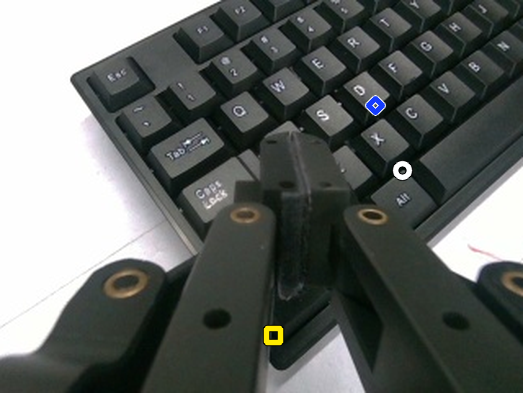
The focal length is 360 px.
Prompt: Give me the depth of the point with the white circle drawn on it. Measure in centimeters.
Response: approx. 12.1 centimetres

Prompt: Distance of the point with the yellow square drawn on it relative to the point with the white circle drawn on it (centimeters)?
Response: approx. 6.9 centimetres

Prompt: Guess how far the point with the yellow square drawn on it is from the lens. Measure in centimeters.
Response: approx. 10.2 centimetres

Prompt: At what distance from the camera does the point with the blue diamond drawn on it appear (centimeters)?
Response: approx. 12.9 centimetres

